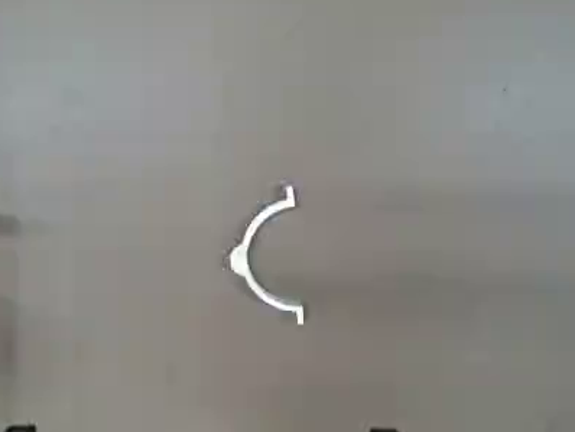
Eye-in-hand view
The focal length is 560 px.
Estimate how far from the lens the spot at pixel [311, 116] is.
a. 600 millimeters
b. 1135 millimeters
a
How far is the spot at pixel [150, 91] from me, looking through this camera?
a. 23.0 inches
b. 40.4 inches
a
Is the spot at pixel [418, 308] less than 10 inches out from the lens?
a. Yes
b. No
b
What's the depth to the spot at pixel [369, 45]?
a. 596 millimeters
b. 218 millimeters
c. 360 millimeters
a
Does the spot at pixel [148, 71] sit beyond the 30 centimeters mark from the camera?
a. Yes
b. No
a
